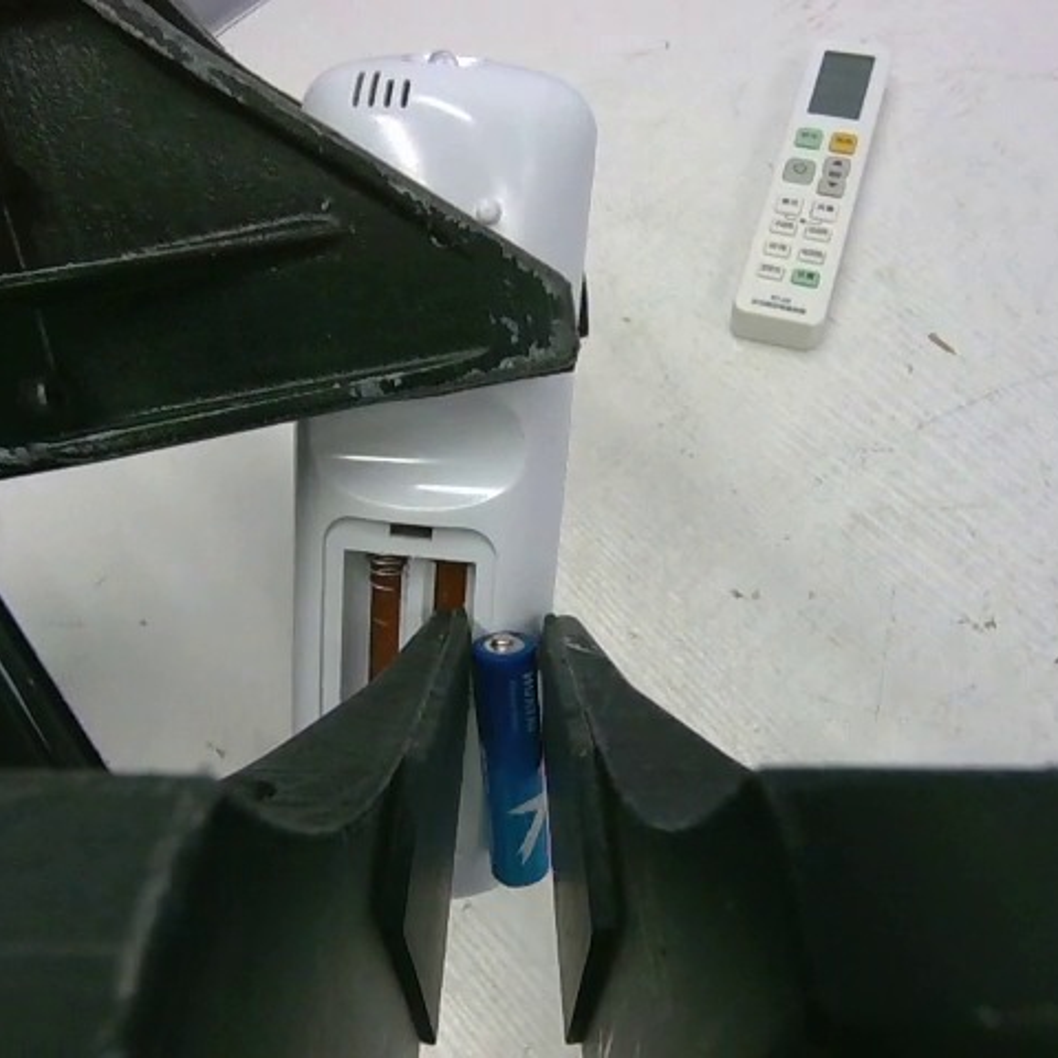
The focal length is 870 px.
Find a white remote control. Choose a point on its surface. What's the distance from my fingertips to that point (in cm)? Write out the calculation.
Where the fingertips would meet: at (502, 635), depth ≈ 14.9 cm
White remote control: at (792, 270), depth ≈ 33.7 cm
Ahead = object depth − fingertip depth = 33.7 − 14.9 = 18.8 cm
Right of the fingertips ≈ 10.9 cm
Down from the fingertips ≈ -11.8 cm
Total distance = √(ahead² + right² + down²) = √(18.8² + 10.9² + (-11.8)²) = 24.7 cm
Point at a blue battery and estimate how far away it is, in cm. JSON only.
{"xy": [508, 660], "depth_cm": 13.8}
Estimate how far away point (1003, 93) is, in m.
0.377
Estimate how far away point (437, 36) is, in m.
0.442
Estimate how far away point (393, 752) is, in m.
0.086
